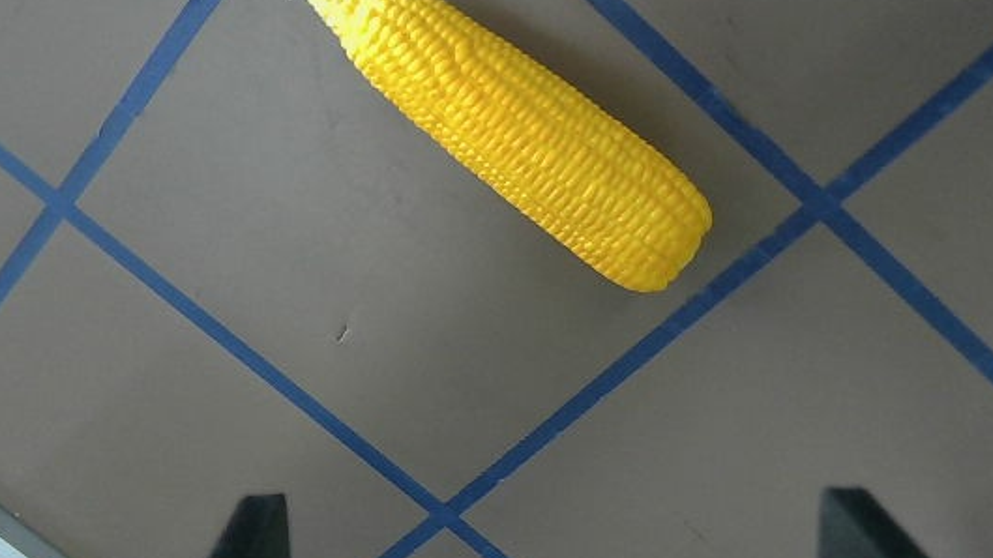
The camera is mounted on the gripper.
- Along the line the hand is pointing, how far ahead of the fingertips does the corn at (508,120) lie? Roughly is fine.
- 16 cm
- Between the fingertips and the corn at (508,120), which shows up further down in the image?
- The fingertips
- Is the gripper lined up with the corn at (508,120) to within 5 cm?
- No
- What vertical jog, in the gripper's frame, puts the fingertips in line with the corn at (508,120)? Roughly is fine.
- 7 cm up
